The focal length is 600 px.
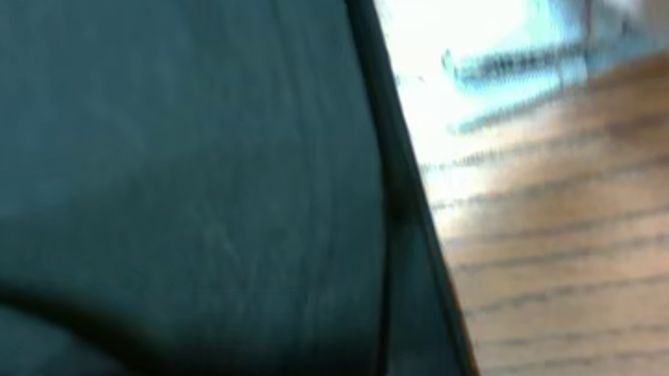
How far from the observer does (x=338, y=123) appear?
17.4cm

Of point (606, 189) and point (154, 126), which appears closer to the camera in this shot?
point (606, 189)

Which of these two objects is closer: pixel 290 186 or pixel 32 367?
pixel 290 186

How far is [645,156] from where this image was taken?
0.157 meters

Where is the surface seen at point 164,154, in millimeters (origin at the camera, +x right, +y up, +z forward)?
(-54, 10, 188)

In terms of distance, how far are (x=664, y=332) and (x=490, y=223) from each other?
0.173 feet

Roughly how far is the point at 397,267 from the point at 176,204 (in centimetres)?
7.2

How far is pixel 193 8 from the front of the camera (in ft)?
0.597

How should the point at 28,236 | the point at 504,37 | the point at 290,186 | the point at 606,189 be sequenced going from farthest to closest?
the point at 28,236, the point at 290,186, the point at 606,189, the point at 504,37

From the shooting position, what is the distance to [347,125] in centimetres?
17.4

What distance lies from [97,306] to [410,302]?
0.108 m

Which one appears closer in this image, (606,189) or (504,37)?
(504,37)

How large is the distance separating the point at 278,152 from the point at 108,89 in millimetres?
61

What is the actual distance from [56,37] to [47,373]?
11.7 cm

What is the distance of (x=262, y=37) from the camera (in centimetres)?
17.8

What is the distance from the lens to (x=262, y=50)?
17.8cm

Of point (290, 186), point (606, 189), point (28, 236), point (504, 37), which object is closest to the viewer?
point (504, 37)

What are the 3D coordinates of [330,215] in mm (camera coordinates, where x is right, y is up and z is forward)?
(-1, -8, 177)

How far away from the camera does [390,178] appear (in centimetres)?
17.3

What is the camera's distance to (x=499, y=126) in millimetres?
164

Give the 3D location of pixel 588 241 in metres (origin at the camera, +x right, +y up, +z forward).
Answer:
(0.067, -0.014, 0.162)

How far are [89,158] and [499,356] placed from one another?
142 mm

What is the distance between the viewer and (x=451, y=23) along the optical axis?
0.124m
